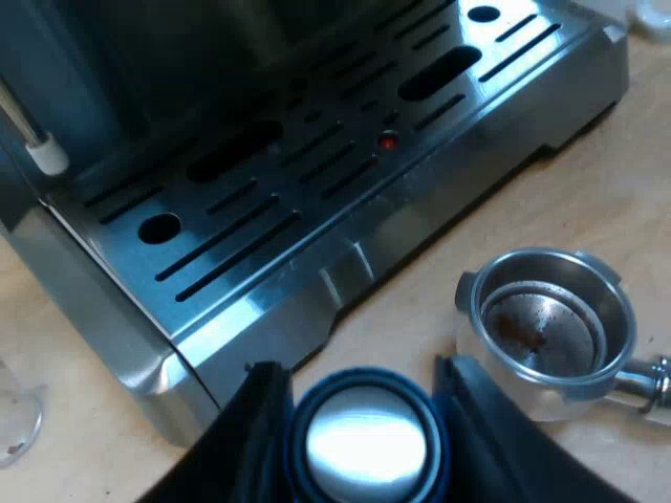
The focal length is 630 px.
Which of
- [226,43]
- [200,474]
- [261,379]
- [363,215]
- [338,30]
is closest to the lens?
[200,474]

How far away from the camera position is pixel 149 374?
0.242 metres

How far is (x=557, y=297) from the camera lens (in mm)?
253

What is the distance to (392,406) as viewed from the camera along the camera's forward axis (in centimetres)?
9.6

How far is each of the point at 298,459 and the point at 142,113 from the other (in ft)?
0.862

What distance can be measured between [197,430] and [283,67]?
0.665ft

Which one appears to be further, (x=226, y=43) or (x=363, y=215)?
(x=226, y=43)

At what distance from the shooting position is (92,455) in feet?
0.929

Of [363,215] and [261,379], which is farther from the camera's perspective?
[363,215]

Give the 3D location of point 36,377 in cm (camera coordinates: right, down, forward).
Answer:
(-15.0, 5.4, 31.2)

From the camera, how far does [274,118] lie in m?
0.327

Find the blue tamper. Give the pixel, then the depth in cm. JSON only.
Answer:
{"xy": [367, 445], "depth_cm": 9.3}

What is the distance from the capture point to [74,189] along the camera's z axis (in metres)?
0.306

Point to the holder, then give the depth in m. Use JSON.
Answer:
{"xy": [550, 320], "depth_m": 0.250}

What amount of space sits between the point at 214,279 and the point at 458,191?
4.92 inches

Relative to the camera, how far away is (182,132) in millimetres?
327

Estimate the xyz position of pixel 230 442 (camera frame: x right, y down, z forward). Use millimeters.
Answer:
(-16, 24, 87)

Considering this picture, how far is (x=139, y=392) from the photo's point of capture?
242mm

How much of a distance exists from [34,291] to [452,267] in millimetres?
224
